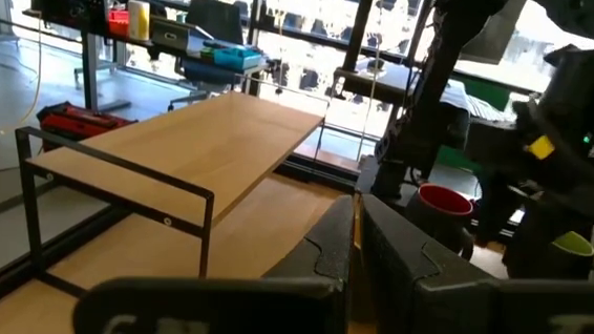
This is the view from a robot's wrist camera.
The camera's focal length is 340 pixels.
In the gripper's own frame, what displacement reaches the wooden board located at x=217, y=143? Left by 5.9 in; down by 3.6 in; forward by 13.0 in.
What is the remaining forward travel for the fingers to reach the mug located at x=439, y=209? Approx. 13.7 in.
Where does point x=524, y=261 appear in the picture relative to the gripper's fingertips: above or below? Below.
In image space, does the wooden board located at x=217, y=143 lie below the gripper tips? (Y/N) N.
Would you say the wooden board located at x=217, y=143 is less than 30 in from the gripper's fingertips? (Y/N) Y.
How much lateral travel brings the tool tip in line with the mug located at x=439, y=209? Right by 6.4 in.
